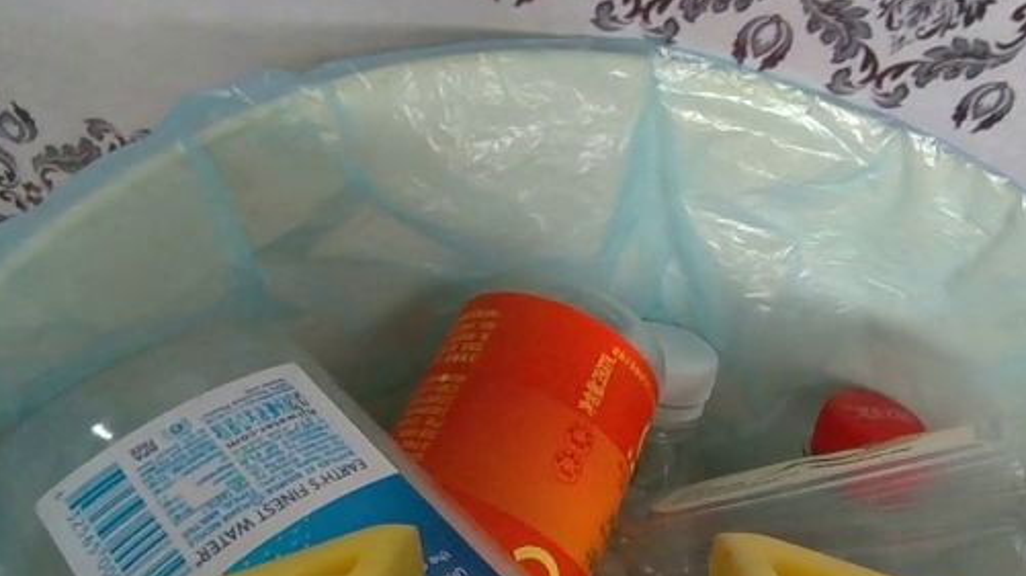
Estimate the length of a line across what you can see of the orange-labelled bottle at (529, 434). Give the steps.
Actual span ≈ 5.2 cm
Opposite edges: (426, 375), (625, 489)
Apparent span = sqrt((625 - 426)^2 + (489 - 375)^2) = 229 px
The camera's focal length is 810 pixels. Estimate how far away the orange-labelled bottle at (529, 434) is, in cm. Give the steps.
Distance = focal length * actual span / apparent span = 810 * 5.2 / 229 = 18.4 cm
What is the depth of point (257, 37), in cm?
19.1
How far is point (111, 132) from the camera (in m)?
0.21
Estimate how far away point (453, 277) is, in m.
0.20
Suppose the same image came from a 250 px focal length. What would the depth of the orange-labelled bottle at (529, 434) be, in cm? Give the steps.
Distance = focal length * actual span / apparent span = 250 * 5.2 / 229 = 5.7 cm
